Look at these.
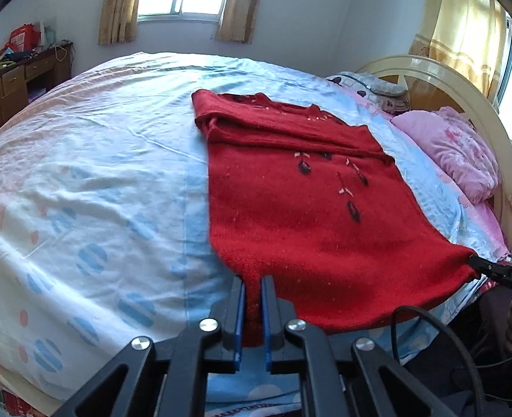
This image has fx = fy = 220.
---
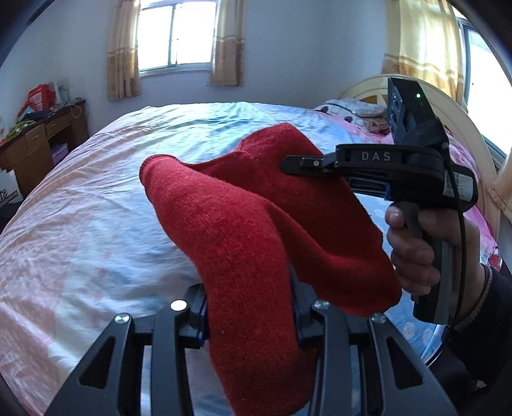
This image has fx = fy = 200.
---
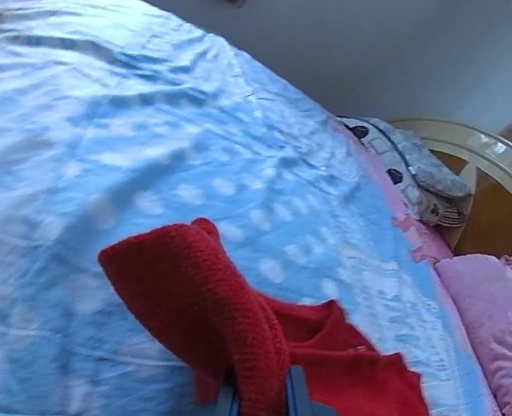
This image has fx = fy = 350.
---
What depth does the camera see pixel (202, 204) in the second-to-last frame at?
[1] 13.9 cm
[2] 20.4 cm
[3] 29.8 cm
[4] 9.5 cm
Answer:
[4] 9.5 cm
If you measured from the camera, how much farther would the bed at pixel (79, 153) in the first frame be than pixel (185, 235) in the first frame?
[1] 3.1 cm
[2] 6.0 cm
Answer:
[1] 3.1 cm
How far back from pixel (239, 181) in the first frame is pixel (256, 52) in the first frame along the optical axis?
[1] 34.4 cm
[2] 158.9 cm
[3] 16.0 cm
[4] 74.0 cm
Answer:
[2] 158.9 cm
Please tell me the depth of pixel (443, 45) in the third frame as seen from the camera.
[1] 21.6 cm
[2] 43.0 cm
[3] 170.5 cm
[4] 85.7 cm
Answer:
[3] 170.5 cm
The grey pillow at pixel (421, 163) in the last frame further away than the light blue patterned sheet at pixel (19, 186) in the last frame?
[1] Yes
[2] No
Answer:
[1] Yes
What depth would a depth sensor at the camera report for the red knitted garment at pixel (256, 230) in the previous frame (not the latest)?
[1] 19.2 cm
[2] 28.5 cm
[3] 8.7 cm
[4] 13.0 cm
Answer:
[3] 8.7 cm
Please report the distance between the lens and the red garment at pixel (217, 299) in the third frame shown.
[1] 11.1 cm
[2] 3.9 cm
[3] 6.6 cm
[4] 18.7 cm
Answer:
[1] 11.1 cm
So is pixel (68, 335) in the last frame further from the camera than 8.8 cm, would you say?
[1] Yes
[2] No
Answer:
[1] Yes
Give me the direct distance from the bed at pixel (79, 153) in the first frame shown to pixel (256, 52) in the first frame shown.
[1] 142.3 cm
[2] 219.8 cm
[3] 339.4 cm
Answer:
[2] 219.8 cm
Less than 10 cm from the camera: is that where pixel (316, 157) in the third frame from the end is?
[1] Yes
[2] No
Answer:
[2] No
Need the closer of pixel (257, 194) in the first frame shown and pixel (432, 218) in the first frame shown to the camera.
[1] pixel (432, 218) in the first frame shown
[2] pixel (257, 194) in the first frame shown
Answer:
[2] pixel (257, 194) in the first frame shown
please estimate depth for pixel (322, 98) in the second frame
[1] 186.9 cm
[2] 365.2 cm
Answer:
[1] 186.9 cm
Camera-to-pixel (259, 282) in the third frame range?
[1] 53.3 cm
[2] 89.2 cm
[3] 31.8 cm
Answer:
[3] 31.8 cm
